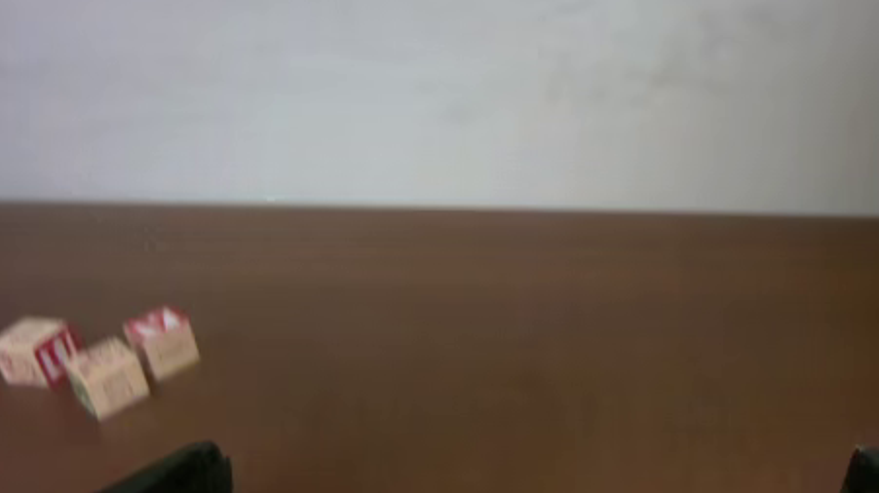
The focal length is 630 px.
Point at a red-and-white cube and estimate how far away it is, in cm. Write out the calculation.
Location: (38, 345)
Opposite edges: (34, 318), (34, 384)
Span in pixels = 384 - 318 = 66 px
Actual span ≈ 4.3 cm
Depth = focal length * actual span / span in pixels = 630 * 4.3 / 66 = 41.0 cm
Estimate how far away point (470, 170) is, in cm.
63.7
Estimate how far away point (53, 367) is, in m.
0.402
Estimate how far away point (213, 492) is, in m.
0.090
